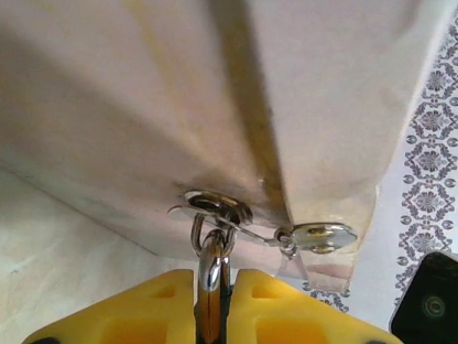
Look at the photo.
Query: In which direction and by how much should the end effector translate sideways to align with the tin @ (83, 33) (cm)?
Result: Best guess: 1.7 centimeters left.
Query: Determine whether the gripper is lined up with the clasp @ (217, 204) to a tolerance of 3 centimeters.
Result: Yep
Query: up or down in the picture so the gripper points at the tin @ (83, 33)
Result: Up in the wrist-cam view.
